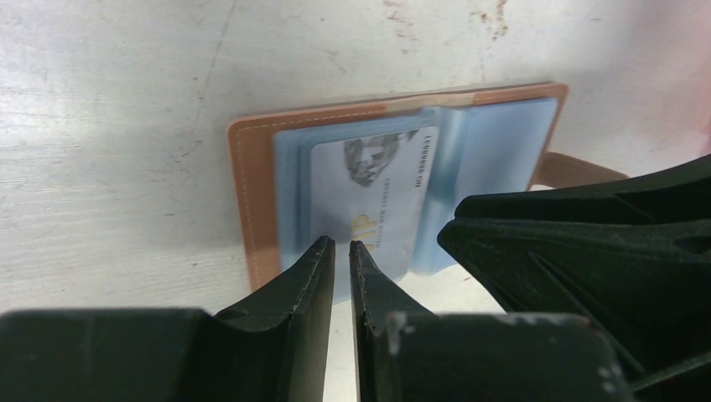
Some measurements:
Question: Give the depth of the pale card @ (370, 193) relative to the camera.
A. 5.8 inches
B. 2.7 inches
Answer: A

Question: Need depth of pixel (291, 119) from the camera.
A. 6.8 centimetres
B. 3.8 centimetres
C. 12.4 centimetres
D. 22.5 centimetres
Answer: C

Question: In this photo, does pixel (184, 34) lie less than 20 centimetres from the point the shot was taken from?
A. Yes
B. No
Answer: A

